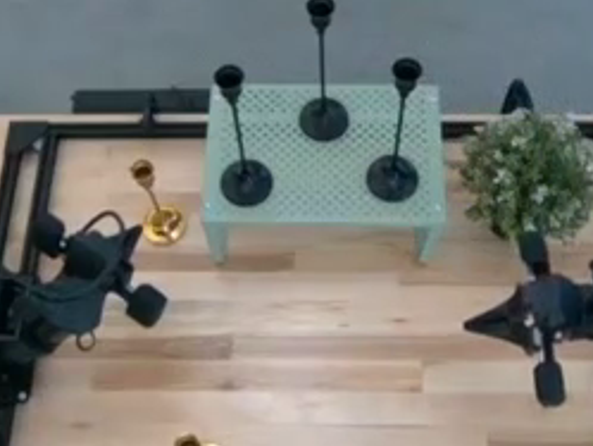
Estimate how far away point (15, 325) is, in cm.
82.7
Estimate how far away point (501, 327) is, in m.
0.851
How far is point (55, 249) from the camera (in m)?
0.858
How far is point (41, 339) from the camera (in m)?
0.816
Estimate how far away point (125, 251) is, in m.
0.942
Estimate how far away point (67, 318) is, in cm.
80.0
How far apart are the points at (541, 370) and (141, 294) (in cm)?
46.2
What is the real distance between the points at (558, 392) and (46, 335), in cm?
54.0
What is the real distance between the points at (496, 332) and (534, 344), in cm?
4.3
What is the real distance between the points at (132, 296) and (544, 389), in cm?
47.8
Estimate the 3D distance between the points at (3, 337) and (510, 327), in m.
0.555
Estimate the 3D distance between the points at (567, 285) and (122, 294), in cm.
51.6
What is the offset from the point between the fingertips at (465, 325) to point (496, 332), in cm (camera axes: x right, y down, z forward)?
3.0, 0.5, -2.7
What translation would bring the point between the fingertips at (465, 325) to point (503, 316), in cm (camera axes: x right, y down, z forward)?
4.0, -1.3, -1.8
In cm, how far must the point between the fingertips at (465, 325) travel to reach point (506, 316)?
4.8
